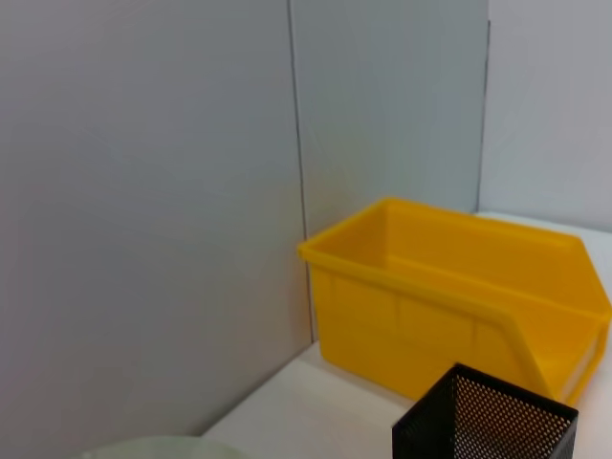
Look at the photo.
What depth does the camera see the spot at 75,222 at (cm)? 33 centimetres
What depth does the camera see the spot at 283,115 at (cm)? 46 centimetres
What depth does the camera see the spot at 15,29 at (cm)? 29 centimetres
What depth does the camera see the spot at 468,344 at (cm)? 41 centimetres
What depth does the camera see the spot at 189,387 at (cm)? 44 centimetres
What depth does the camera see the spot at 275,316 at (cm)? 50 centimetres
